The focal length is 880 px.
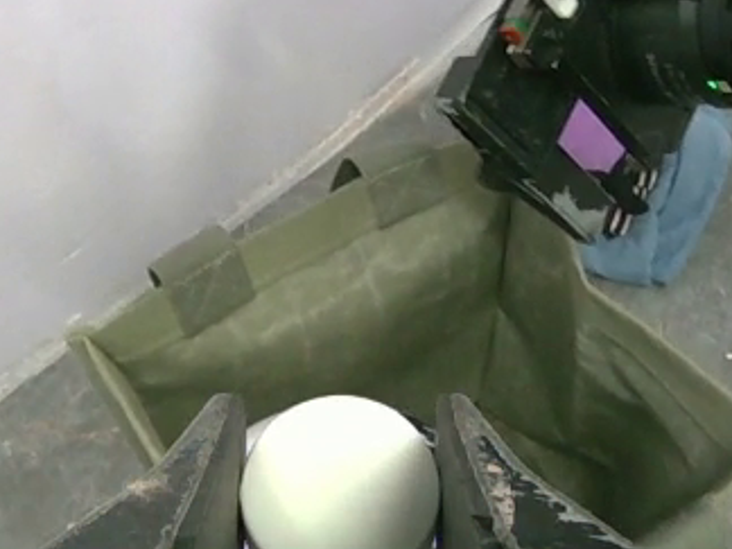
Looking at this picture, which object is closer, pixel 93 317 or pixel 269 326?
pixel 269 326

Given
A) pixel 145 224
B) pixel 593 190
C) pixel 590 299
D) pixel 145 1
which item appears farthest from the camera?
pixel 145 224

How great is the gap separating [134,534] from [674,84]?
26.8 cm

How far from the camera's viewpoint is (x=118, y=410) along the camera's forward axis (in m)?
0.38

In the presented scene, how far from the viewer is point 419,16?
0.83m

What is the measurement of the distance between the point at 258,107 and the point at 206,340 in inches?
13.51

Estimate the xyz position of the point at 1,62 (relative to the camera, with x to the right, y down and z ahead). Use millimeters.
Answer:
(-220, -128, 529)

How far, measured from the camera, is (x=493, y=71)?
30.9cm

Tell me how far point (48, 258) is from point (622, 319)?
1.419 ft

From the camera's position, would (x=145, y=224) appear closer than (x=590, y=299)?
No

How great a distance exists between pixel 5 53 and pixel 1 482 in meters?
0.32

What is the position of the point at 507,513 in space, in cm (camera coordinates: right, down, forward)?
(1.5, 2.5, 9.1)

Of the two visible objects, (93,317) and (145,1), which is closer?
(145,1)

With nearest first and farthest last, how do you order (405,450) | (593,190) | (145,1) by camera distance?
(405,450) < (593,190) < (145,1)

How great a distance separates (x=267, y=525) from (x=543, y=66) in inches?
9.00

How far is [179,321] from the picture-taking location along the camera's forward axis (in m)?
0.41

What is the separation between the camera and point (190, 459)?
0.11m

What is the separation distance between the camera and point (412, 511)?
4.85 inches

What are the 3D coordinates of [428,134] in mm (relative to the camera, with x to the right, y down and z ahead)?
(58, -132, 838)

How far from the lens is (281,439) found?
12.6 cm

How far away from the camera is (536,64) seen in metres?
0.31

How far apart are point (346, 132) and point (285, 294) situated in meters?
0.42

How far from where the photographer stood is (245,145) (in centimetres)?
73.9
